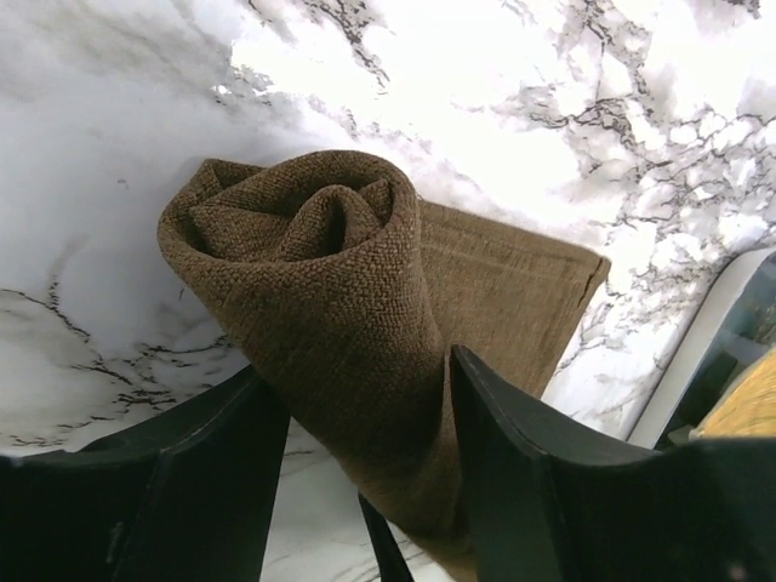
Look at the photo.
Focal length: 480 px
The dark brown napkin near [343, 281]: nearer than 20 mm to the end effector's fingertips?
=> No.
